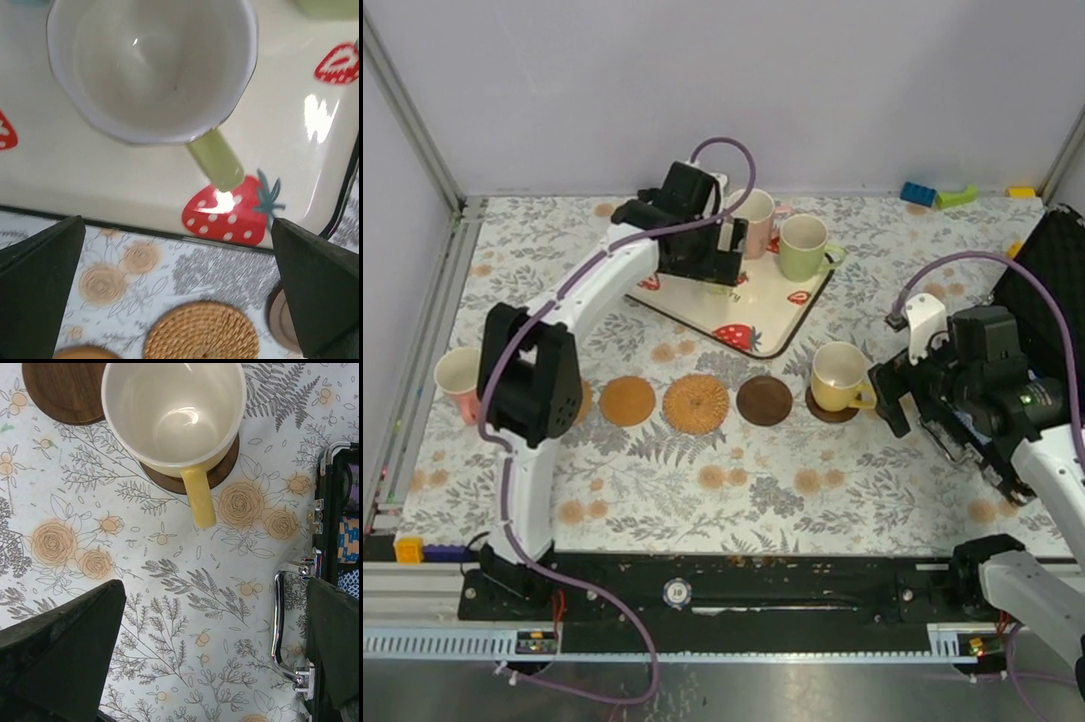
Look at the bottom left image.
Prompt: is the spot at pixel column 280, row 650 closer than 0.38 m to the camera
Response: Yes.

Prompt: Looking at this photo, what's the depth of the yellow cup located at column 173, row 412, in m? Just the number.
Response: 0.282

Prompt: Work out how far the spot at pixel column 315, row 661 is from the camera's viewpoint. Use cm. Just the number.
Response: 25.5

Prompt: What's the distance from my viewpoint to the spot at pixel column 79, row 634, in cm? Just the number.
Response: 10.6

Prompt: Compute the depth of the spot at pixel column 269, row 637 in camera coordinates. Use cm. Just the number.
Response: 29.5

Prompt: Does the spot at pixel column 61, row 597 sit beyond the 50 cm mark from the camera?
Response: No.

